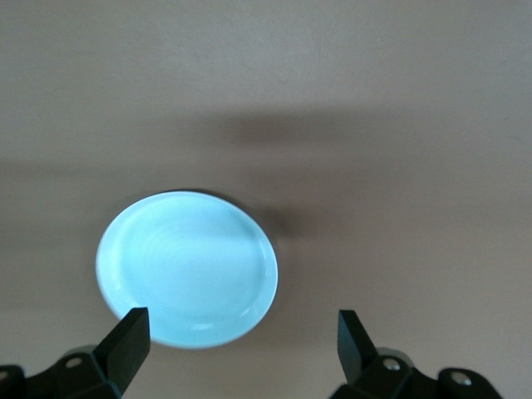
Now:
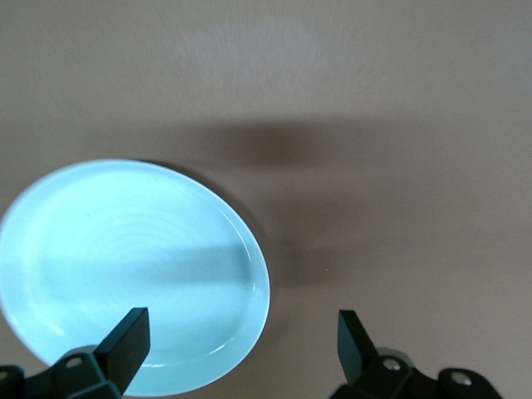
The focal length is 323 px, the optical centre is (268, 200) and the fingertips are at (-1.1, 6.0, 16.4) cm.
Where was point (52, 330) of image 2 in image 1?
[130, 303]
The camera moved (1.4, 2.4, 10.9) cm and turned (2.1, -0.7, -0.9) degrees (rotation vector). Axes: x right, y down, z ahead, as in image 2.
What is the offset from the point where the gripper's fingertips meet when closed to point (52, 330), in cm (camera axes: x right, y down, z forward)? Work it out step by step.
Same point in image 1: (130, 303)
Lens distortion: small
Without the rotation = (130, 303) rotated by (-2.1, 0.7, 0.9) degrees = (131, 313)
Shift in x = 131 - 52 = 79 px
Pixels from centre = 131 - 268 = -137 px
Depth = (focal length × move right - pixels from centre × move ahead) / shift = (323 × 1.4 - (-137) × 10.9) / 79 = (452.2 - (-1493.3)) / 79 = 1945.5 / 79 = 24.6 cm
Right of the camera ≈ -16.6 cm
Down from the camera ≈ 10.0 cm
From the fingertips = (right, down, depth) - fingertips = (-16.6, 10.0, 24.6) - (-1.1, 6.0, 16.4) = (-15.5, 4.0, 8.2) cm
Would the fingertips close on that exact spot? no
